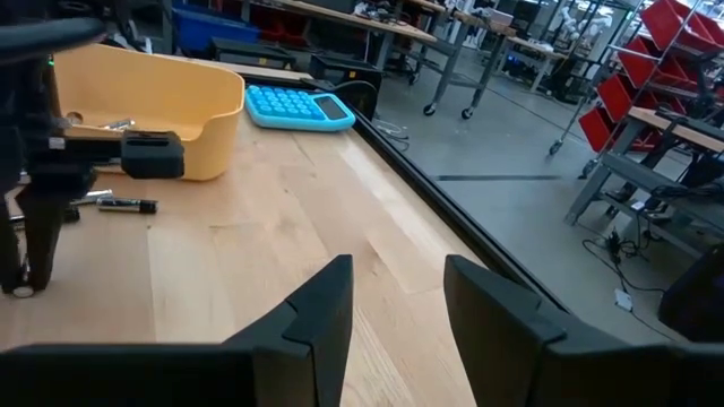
how far left right up down to get on the yellow tray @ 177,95
(Unit: metres) Answer in a sentence. Answer: Shift it 0.238m to the left and 0.025m up.
Determine how far the end effector tips are from the small dark battery @ 109,204. (Unit: metres) Tell me briefly. Answer: Roughly 0.298m.
Going 0.5m along the direction the fingers point: short of the yellow tray still? Answer: no
